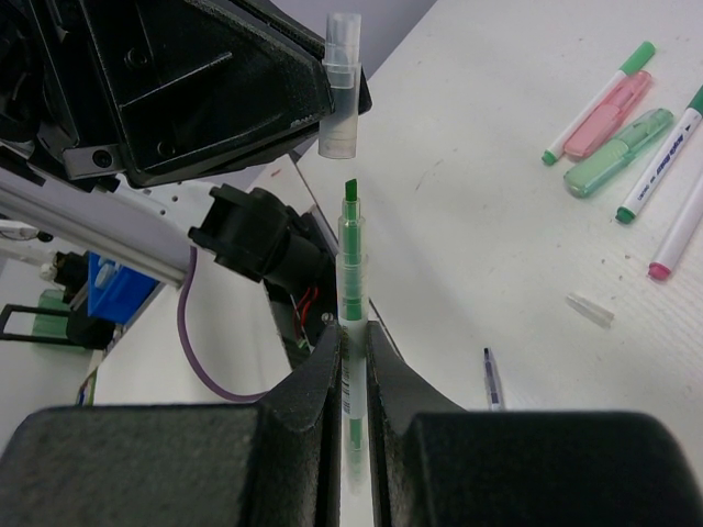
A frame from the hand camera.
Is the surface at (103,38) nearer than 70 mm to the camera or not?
No
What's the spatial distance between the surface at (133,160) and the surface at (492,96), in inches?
Approx. 16.3 in
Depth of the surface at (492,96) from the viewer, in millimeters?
Approx. 461 mm
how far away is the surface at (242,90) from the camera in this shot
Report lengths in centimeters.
Approx. 11.7 cm
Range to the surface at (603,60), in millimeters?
Approx. 384 mm
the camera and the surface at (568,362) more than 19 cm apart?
Yes
